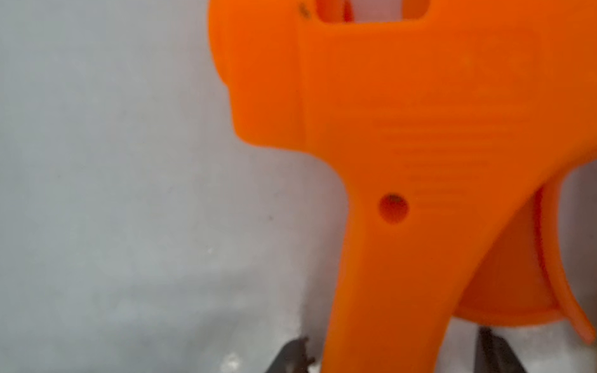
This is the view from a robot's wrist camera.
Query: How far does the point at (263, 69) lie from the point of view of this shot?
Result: about 66 millimetres
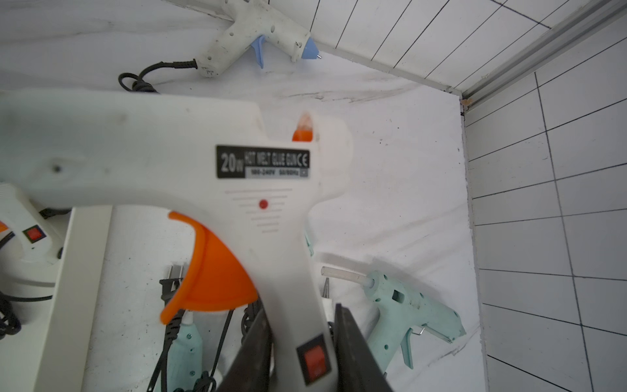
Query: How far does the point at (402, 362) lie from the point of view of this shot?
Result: about 313 millimetres
